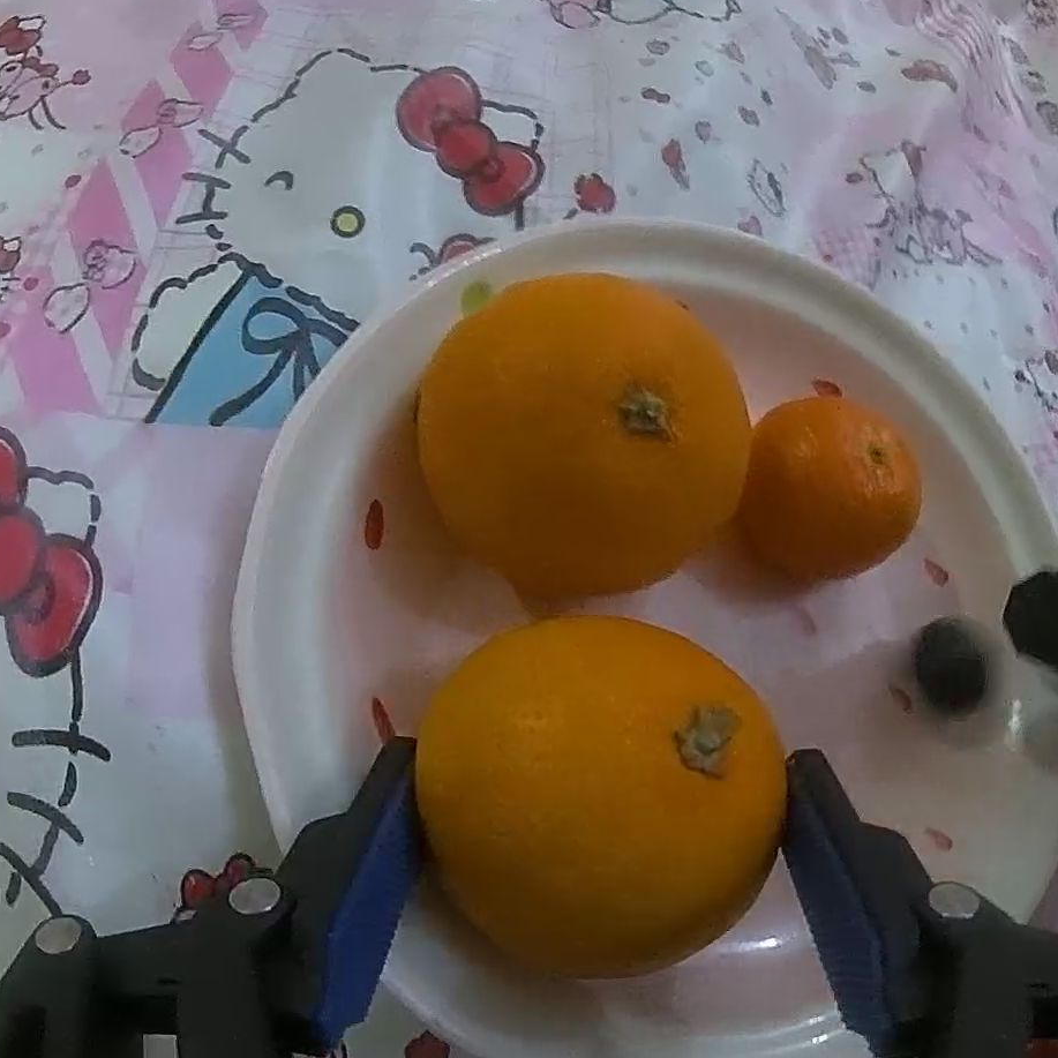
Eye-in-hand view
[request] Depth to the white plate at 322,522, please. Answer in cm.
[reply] That's 12.1 cm.
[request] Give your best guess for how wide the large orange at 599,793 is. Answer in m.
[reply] About 0.055 m, judging by the image.
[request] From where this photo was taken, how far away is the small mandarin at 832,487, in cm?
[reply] Somewhere near 14.4 cm.
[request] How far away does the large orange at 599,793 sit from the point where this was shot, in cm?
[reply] The depth is 8.9 cm.
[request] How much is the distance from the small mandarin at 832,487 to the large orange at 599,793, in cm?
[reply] Approximately 8.7 cm.
